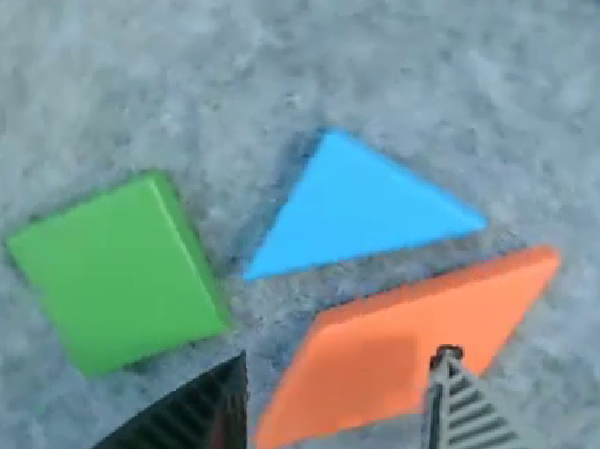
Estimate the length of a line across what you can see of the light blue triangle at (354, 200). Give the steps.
Actual span ≈ 2.4 cm
Opposite edges: (340, 131), (366, 255)
Span in the image = √((366 - 340)² + (255 - 131)²) = 127 px
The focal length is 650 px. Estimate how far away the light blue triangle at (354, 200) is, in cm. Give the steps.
Distance = focal length × actual span / span in the image = 650 × 2.4 / 127 = 12.3 cm
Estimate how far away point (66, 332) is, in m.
0.14
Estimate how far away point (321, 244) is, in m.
0.13
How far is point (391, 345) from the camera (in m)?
0.14
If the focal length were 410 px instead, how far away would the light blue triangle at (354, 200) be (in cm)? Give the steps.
Distance = focal length × actual span / span in the image = 410 × 2.4 / 127 = 7.7 cm
